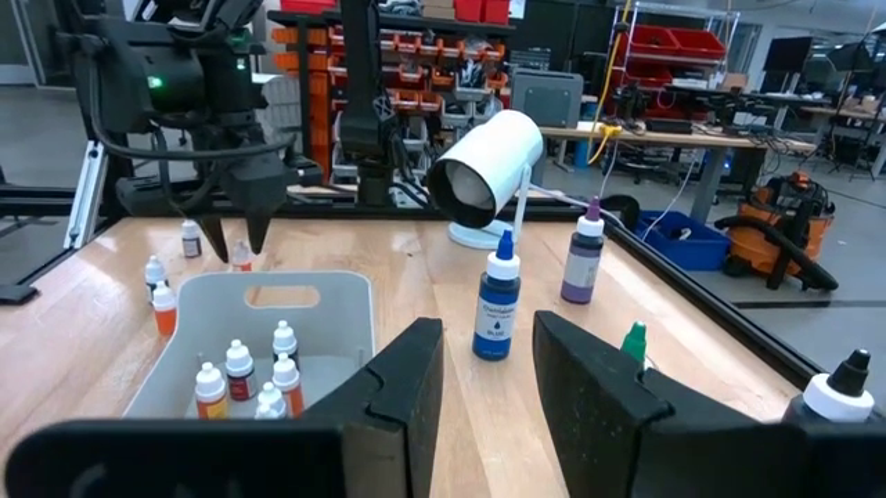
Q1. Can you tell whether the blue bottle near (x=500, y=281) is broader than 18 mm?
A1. yes

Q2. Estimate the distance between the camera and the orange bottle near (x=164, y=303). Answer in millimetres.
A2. about 372 mm

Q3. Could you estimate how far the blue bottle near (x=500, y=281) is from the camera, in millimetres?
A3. about 355 mm

